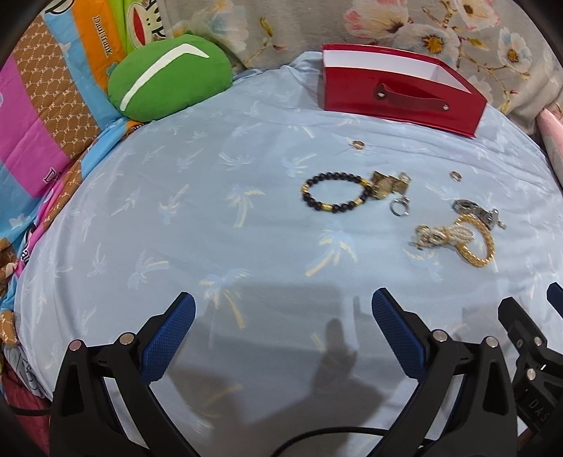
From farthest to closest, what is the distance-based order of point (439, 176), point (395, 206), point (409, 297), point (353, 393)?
point (439, 176) → point (395, 206) → point (409, 297) → point (353, 393)

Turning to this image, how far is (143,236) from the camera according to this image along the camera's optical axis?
20.1 cm

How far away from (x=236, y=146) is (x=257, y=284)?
8.21 inches

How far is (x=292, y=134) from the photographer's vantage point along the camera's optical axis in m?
0.290

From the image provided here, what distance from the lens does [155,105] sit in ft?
1.335

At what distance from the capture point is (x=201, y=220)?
0.672ft

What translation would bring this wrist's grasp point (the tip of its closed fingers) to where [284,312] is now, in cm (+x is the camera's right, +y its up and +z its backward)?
(0.3, -2.4, -1.4)

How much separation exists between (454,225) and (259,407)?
0.730 ft

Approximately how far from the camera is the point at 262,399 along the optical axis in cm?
10.7

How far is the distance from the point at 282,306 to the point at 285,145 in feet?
0.687

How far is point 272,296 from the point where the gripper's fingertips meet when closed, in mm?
28

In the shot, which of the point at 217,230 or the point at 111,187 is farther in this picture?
the point at 111,187

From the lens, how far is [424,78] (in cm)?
38.1

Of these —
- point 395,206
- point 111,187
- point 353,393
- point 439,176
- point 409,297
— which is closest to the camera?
point 353,393

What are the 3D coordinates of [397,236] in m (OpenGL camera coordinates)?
(0.104, -0.007, -0.173)

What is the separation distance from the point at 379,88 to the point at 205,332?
40.0 cm

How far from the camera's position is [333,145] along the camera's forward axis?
0.873ft

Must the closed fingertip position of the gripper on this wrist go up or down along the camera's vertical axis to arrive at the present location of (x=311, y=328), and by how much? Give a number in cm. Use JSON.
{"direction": "down", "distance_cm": 3.4}

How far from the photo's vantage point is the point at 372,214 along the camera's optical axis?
0.190m

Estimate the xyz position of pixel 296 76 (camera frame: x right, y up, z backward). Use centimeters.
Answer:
(3.8, 37.9, -44.3)

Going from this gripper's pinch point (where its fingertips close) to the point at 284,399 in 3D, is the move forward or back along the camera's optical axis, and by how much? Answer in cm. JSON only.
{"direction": "back", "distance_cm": 2.4}

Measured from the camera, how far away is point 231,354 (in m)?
0.128

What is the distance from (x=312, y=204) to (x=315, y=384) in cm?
15.1

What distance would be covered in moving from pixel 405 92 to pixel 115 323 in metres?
0.492

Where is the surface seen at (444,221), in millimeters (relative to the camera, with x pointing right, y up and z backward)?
(168, 7, -177)

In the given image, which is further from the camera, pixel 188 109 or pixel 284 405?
pixel 188 109

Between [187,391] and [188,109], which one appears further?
[188,109]
